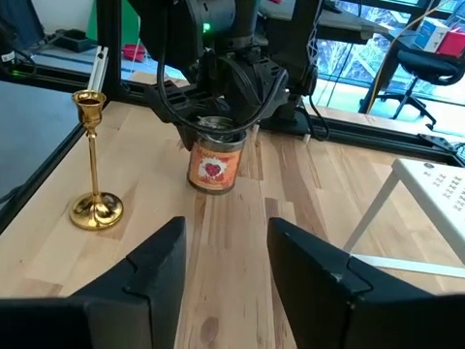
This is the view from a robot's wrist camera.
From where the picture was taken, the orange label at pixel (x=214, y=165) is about 43.9 centimetres away.
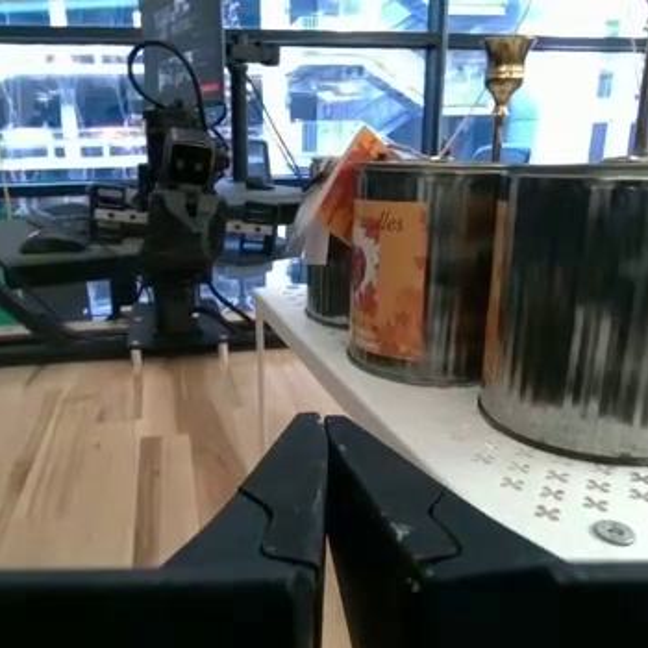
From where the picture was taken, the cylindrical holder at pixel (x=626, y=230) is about 17.2 centimetres away.
